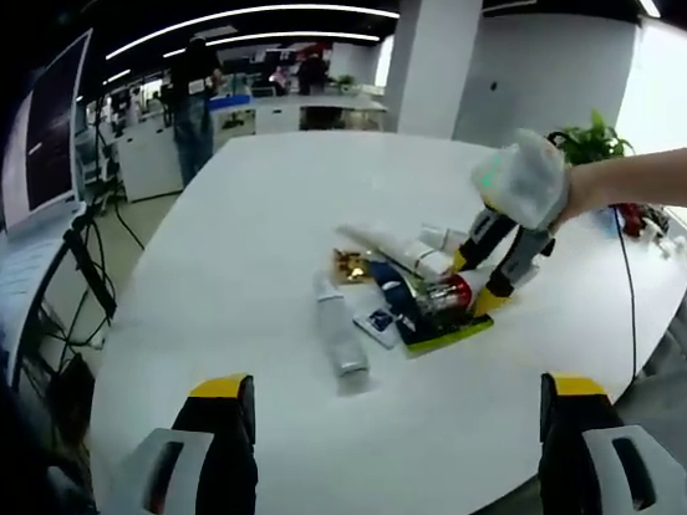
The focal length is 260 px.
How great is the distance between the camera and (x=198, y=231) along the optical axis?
1.314 ft

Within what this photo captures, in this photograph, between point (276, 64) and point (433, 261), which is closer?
point (433, 261)

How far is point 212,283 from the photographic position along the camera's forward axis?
310mm

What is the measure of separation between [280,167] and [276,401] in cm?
57.1

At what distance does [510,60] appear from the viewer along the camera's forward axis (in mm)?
1964

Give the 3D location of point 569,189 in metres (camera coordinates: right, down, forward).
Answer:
(0.198, -0.065, 0.166)

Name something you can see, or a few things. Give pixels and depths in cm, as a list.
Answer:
- white table (253, 208): 46.3 cm
- potted plant (589, 146): 60.2 cm

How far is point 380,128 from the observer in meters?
2.82

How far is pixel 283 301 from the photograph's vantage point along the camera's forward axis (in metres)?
0.29

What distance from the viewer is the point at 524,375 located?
210 millimetres

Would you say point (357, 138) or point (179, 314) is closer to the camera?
point (179, 314)

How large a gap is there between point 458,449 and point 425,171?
66.3 centimetres

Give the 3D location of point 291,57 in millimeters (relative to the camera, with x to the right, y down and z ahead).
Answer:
(-1091, -3478, 3618)

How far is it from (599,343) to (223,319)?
49.2 cm

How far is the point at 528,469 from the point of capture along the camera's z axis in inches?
5.08

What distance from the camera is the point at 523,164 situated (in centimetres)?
15.6

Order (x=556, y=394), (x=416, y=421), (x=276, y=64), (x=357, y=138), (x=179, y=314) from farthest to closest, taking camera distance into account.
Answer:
(x=276, y=64) > (x=357, y=138) > (x=179, y=314) > (x=416, y=421) > (x=556, y=394)

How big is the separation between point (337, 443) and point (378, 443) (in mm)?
33
